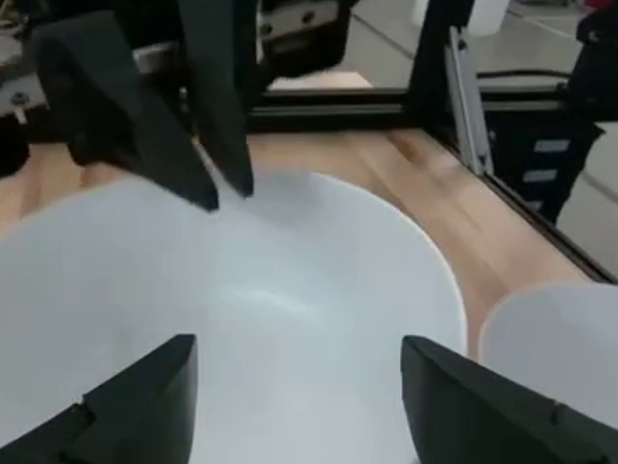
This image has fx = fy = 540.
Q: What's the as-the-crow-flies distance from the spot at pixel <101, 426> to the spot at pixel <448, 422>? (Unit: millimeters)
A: Around 53mm
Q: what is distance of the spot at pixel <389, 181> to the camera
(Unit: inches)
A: Around 20.1in
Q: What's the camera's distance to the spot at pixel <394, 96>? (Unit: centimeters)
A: Around 62.2cm
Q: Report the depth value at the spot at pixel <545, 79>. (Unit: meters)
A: Around 0.705m
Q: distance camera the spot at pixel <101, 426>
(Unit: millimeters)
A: Around 64mm
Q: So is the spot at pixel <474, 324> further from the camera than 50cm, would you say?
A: No
